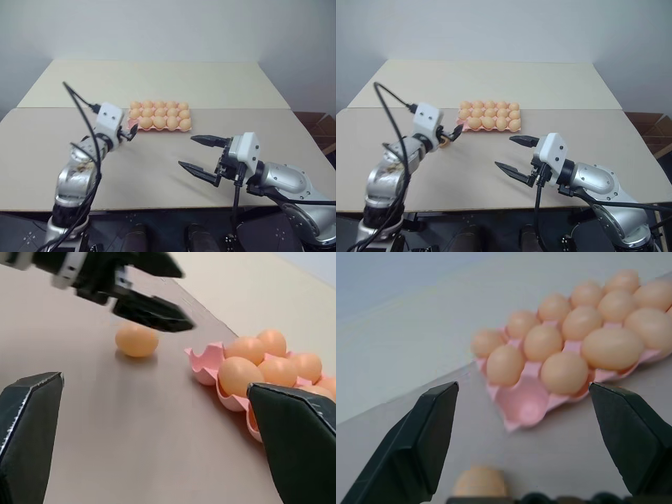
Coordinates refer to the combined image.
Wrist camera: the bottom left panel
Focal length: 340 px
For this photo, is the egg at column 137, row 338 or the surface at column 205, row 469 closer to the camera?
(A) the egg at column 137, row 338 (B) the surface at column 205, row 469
(B) the surface at column 205, row 469
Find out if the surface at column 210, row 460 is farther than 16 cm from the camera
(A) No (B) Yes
(B) Yes
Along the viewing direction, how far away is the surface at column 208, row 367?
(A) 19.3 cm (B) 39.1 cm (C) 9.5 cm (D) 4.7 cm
(B) 39.1 cm
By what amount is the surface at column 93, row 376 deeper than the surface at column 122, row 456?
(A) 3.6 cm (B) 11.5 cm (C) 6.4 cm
(C) 6.4 cm
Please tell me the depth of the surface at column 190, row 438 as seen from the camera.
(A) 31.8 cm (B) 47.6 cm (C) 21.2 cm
(A) 31.8 cm
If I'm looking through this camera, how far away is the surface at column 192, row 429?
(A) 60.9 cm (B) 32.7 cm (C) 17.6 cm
(B) 32.7 cm
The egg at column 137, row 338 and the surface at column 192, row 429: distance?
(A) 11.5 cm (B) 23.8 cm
(A) 11.5 cm
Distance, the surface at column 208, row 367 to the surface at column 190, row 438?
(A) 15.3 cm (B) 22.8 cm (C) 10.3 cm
(C) 10.3 cm
